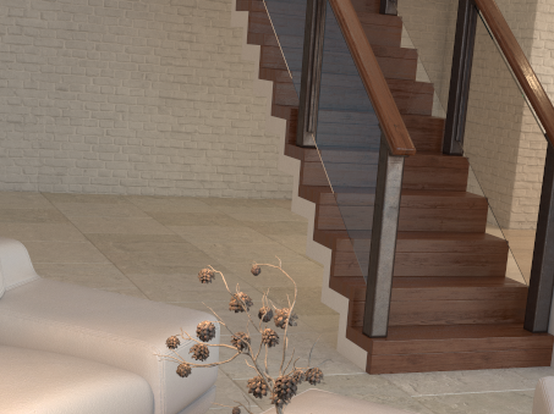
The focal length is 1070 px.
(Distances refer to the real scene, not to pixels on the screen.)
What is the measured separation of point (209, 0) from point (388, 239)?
562cm

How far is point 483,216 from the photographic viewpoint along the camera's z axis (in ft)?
18.9

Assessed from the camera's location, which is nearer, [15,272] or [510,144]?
[15,272]

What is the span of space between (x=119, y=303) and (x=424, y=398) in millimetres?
1521

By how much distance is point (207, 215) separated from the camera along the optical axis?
911 cm

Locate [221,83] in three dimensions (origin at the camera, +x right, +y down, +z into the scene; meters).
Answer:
(-0.50, -1.13, 10.10)

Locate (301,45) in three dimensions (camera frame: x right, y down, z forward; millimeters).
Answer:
(136, -854, 5819)

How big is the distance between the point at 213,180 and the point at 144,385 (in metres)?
6.99

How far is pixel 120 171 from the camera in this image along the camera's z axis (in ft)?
32.5

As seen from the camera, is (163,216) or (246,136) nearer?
(163,216)

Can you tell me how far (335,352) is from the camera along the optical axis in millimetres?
5155

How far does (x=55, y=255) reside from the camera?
696 centimetres

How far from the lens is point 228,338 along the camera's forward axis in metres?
5.26

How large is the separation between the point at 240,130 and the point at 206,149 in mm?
380

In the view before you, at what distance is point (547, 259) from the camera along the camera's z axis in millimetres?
5120

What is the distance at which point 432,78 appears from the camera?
20.6 feet

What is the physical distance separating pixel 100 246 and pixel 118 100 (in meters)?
2.68

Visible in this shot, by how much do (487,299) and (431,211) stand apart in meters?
0.62

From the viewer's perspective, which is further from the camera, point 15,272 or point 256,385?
point 15,272

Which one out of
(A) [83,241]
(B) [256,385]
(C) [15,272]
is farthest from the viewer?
(A) [83,241]

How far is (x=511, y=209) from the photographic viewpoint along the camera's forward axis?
545 cm

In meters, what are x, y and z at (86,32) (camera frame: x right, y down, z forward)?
(-1.64, -1.50, 9.61)

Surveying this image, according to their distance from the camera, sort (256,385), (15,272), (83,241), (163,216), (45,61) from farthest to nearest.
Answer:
(45,61) → (163,216) → (83,241) → (15,272) → (256,385)
